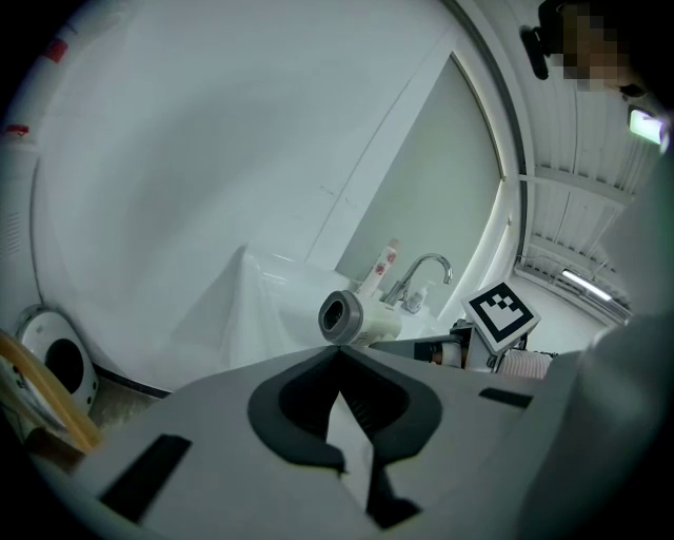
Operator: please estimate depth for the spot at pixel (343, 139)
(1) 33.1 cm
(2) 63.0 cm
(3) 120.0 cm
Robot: 1
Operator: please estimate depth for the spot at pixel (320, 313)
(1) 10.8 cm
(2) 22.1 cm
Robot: 2
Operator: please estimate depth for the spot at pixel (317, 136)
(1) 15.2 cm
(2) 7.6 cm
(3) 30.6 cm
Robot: 3
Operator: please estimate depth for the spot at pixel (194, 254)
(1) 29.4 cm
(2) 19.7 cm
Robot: 1
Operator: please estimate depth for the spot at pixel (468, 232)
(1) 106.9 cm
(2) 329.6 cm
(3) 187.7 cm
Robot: 1
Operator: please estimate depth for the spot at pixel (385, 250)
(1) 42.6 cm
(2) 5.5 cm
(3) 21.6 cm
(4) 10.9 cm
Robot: 1
